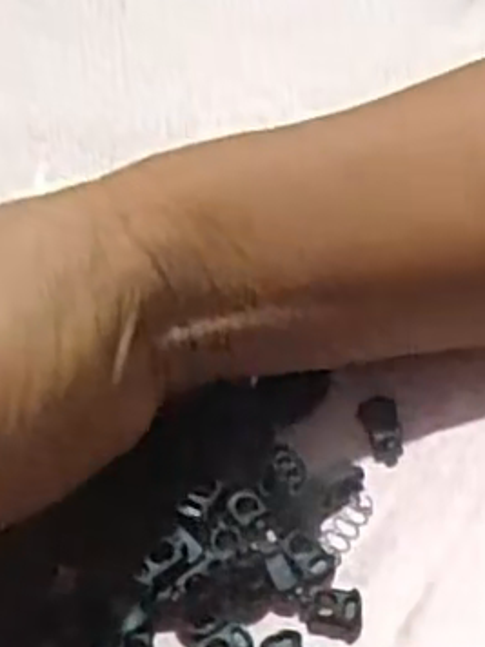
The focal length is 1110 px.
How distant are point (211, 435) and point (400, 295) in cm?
6.3

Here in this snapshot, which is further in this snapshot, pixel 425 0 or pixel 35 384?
pixel 425 0

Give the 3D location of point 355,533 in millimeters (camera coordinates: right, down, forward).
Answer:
(29, 55, 286)

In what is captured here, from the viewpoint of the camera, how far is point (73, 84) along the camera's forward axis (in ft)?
1.212

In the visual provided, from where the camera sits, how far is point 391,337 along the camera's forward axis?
286 millimetres

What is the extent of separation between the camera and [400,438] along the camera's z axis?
29.9cm

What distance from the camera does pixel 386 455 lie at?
0.297 m

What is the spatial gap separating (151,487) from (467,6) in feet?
0.644

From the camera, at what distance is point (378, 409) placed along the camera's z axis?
302 mm

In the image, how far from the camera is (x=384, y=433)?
0.976ft

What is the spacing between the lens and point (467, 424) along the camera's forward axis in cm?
30.2

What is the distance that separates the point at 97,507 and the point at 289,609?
56 mm

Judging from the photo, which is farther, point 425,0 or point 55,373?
point 425,0

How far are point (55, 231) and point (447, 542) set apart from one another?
127 millimetres

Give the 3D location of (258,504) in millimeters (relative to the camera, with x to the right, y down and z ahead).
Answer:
(4, 47, 288)

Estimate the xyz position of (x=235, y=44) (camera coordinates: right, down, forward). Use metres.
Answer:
(-0.002, -0.090, 0.378)

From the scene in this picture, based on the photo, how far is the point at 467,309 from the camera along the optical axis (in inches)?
11.27

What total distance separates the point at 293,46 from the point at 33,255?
0.562 ft

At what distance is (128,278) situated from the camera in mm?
243

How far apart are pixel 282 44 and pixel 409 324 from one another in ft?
0.433
